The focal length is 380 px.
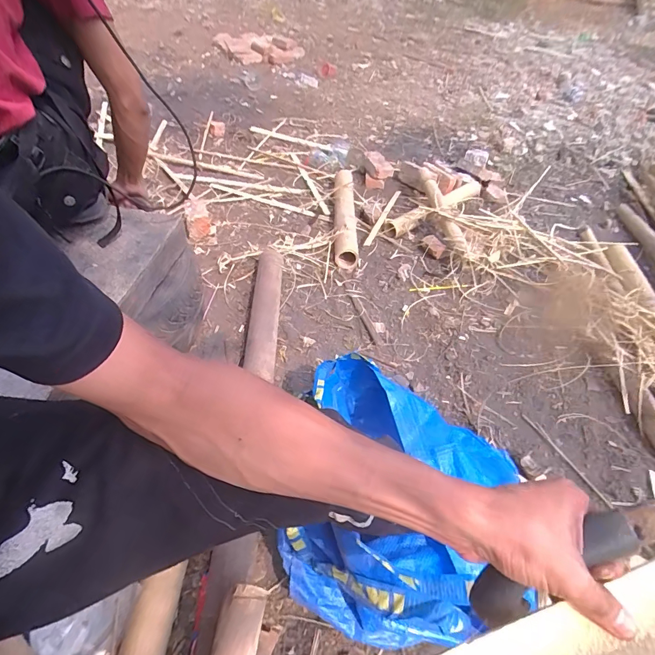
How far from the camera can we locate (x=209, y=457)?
11.72 inches

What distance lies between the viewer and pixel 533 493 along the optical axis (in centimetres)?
27.3

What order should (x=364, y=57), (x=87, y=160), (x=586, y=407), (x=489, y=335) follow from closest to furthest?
(x=87, y=160), (x=586, y=407), (x=489, y=335), (x=364, y=57)

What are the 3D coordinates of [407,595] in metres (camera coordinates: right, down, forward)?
(0.094, 0.315, 0.446)

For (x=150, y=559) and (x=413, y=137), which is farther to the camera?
(x=413, y=137)

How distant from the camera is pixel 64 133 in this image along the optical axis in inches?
24.38

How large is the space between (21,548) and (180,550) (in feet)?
0.42

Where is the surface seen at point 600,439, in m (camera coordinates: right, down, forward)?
(0.617, 0.252, 0.860)

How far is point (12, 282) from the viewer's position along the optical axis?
0.21 m

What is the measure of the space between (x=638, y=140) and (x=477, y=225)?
1.53 meters

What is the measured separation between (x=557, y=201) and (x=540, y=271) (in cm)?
63.6

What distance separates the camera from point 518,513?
0.26 meters

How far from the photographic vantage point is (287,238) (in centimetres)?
122.6

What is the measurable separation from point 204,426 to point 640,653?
0.33 m

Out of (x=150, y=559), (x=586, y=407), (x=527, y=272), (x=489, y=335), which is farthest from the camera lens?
(x=527, y=272)

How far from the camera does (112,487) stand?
31.3 centimetres

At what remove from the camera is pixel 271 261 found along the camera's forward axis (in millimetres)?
1091

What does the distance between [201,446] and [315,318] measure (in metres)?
0.77

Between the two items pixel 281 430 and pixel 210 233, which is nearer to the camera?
pixel 281 430

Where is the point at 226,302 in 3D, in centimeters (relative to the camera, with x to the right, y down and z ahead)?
(-28.3, -7.0, 106.2)

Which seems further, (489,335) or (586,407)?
(489,335)

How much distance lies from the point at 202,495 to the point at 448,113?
2.22 metres

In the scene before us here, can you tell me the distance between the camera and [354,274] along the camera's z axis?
1161mm
